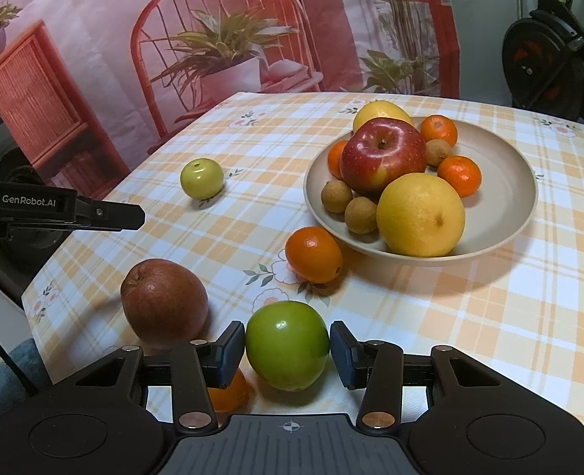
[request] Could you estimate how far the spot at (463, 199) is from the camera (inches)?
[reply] 8.9 inches.
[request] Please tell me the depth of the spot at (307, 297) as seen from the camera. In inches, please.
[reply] 8.3 inches.
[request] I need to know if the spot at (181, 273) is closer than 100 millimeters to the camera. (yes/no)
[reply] No.
